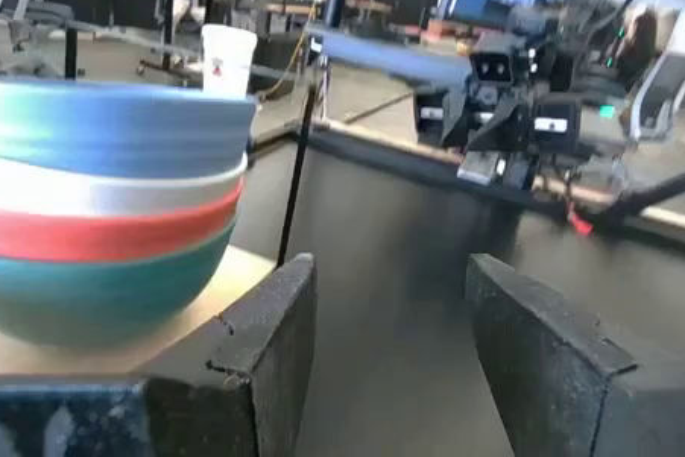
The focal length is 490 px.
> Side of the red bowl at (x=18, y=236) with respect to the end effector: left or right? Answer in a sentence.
To line up with the red bowl at (x=18, y=236), the gripper must shift left.
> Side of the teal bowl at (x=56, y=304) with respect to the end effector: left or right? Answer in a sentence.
To line up with the teal bowl at (x=56, y=304), the gripper must shift left.
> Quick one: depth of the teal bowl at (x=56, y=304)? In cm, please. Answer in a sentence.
The teal bowl at (x=56, y=304) has a depth from the camera of 20.3cm.
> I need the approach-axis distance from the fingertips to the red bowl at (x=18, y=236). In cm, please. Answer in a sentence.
The fingertips would draw even with the red bowl at (x=18, y=236) after a forward move of 7.3cm.
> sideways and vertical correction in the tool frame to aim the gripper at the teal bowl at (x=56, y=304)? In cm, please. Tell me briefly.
Go 13.2cm to the left and 5.9cm down.
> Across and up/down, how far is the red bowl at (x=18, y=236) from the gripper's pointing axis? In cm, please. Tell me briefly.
Move 13.7cm to the left and 2.6cm down.
